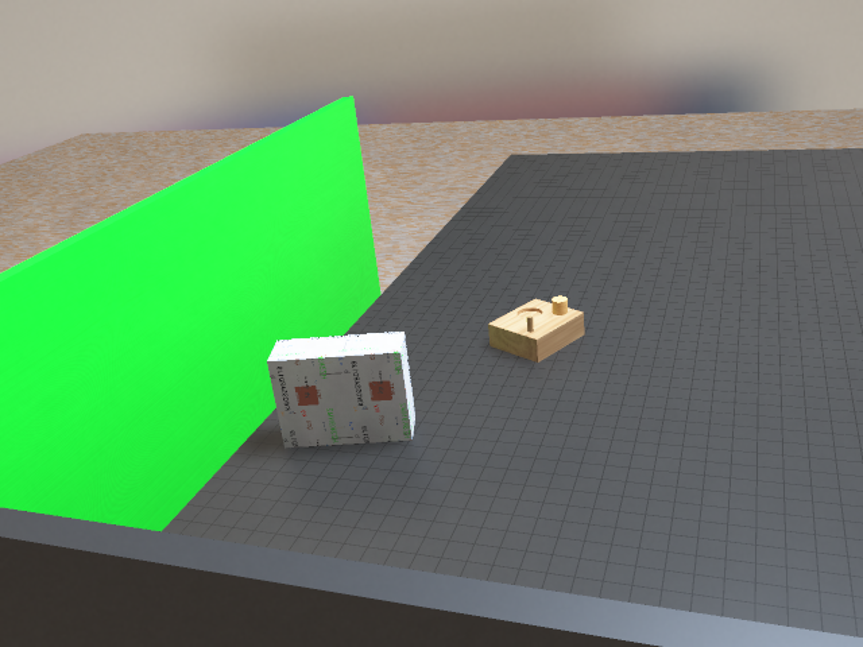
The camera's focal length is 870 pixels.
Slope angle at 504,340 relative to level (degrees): 90°
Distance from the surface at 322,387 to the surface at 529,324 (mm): 227 millimetres
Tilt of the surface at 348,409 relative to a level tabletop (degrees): 90°
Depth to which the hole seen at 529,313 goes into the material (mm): 4 millimetres
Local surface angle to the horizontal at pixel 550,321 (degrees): 1°
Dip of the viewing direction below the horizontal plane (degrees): 25°
